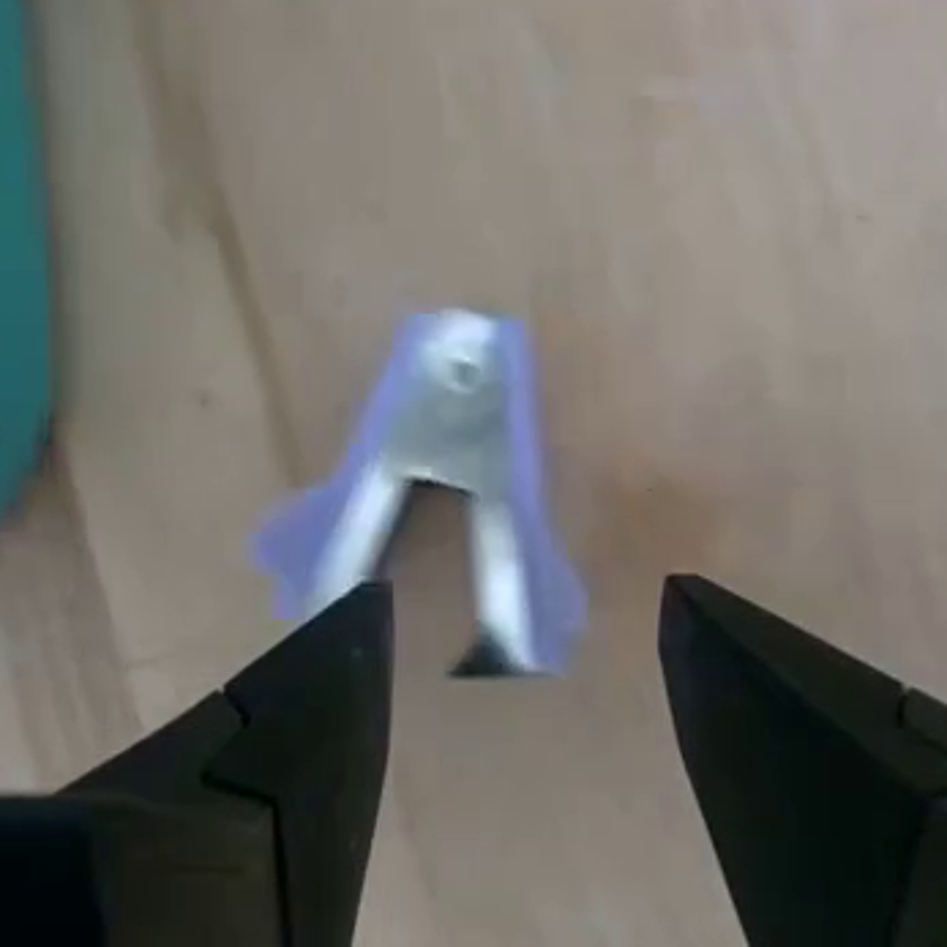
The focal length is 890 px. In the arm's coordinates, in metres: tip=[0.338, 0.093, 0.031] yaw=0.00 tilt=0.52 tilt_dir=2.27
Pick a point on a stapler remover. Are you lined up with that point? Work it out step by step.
Stapler remover: pixel (448, 473)
Where the gripper would land: (570, 592)
Error right in the picture ≈ -0.017 m
Error up in the picture ≈ 0.018 m
Picture right, in the arm's axes = (cos(yaw), sin(yaw)) = (cos(0.00), sin(0.00)) = (1.000, 0.000)
Picture up, in the arm's axes = (-sin(yaw), cos(yaw)) = (0.000, 1.000)
Move = error right * picture right + error up * picture up = -0.017 * (1.000, 0.000) + 0.018 * (0.000, 1.000) = (-0.017, 0.018) m
Target = tip + move = (0.338, 0.093) + (-0.017, 0.018) = (0.321, 0.111) m
Length of the move = sqrt((-0.017)^2 + 0.018^2) = 0.025 m
Lined up (within 0.02 m)? 0.025 >= 0.02, so no
